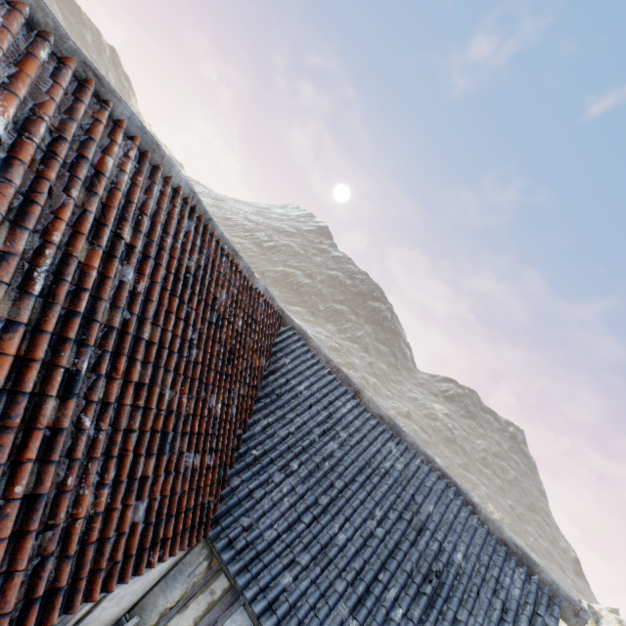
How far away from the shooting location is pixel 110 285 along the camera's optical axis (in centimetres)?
288

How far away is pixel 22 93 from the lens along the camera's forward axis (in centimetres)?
222

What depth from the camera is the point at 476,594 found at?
191 inches

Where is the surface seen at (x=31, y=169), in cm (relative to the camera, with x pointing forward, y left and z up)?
(231, 207, 106)

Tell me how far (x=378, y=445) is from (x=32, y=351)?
567 cm

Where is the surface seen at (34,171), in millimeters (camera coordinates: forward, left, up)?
(2326, 2068, 1050)

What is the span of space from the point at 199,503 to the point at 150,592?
7.75 ft

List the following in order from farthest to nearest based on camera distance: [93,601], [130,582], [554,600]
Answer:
[554,600]
[130,582]
[93,601]

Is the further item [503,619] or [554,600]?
[554,600]

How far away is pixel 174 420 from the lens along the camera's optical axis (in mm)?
3781

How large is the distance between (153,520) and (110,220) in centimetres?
308

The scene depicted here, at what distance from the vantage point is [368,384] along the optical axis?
70.0 meters

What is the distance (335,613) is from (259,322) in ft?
15.5

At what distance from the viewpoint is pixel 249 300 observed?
6.17 m

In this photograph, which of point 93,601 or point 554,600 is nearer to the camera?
point 93,601

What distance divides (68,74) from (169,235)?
5.16 feet

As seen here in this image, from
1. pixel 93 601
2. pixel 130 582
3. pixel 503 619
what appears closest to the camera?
pixel 93 601

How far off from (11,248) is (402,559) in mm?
6175

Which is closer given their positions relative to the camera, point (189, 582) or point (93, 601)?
point (93, 601)

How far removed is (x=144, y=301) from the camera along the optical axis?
3350 millimetres

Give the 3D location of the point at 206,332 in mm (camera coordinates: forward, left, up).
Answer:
(4574, 1551, -279)

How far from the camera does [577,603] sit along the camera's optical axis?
16.7 feet

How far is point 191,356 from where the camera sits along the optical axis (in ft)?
13.4
